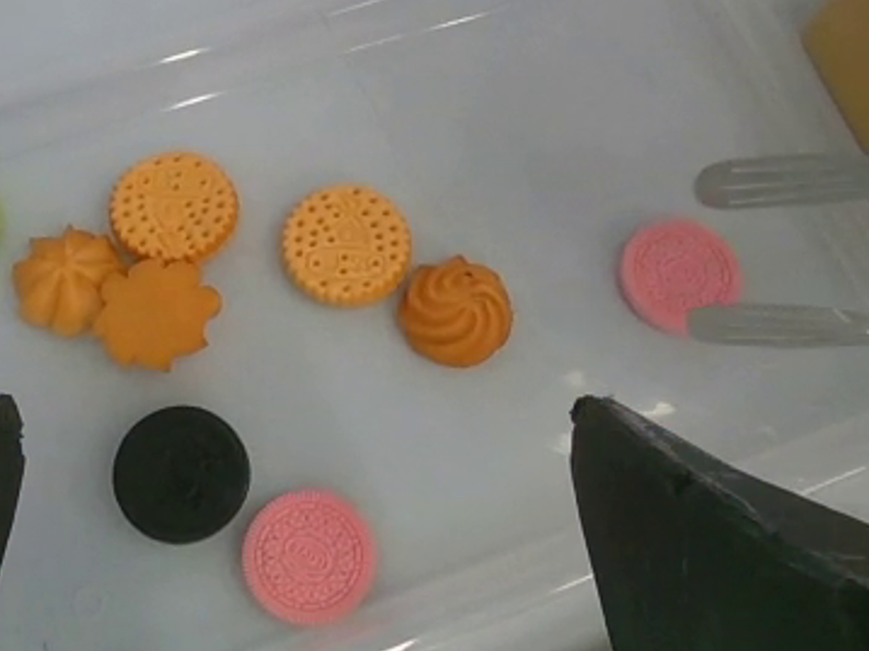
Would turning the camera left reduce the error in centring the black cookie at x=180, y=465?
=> yes
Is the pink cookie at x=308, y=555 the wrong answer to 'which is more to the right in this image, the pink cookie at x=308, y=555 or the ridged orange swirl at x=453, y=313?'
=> yes
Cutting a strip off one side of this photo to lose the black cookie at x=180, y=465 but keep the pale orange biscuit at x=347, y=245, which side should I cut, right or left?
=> left
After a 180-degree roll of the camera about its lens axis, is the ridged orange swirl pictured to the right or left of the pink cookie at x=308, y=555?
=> left
